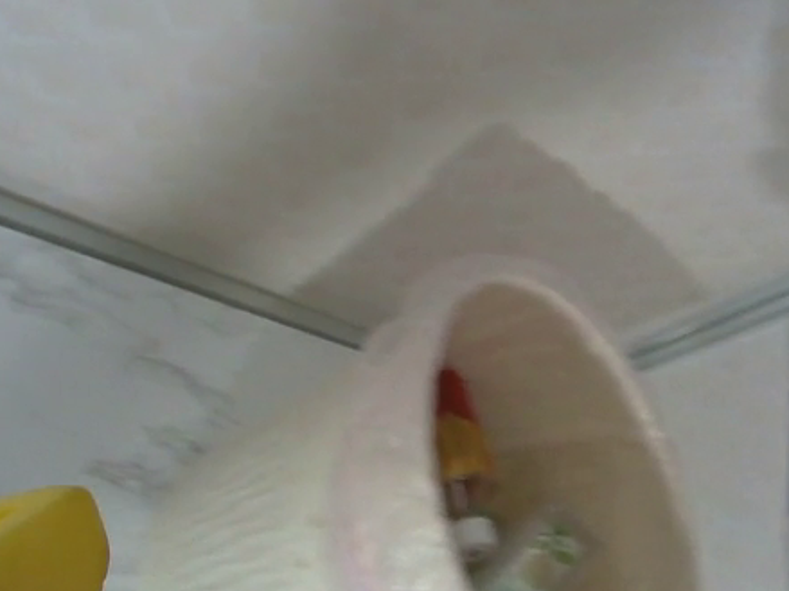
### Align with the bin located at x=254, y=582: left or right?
Left.

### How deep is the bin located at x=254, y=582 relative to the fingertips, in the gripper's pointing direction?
0.19 m.

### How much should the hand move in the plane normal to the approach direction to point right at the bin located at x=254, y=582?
Left: 0.11 m and down: 0.24 m.

